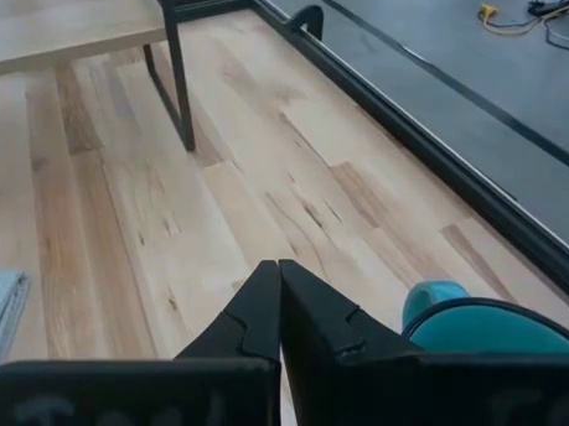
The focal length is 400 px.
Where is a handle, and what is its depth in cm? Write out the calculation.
Position in the image: (430, 291)
Opposite edges: (403, 309), (455, 283)
Apparent span = √((455 - 403)² + (309 - 283)²) = 58 px
True span ≈ 3.8 cm
Distance from the camera = focal length × true span / apparent span = 400 × 3.8 / 58 = 26.2 cm
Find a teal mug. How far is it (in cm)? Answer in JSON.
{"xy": [455, 322], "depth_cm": 22.1}
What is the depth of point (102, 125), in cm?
50.6
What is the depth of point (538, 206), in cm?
148.2
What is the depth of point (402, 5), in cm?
269.9
